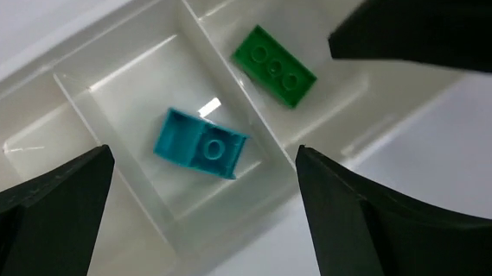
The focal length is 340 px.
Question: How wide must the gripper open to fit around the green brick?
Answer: 3.3 centimetres.

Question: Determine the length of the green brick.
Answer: 6.2 centimetres.

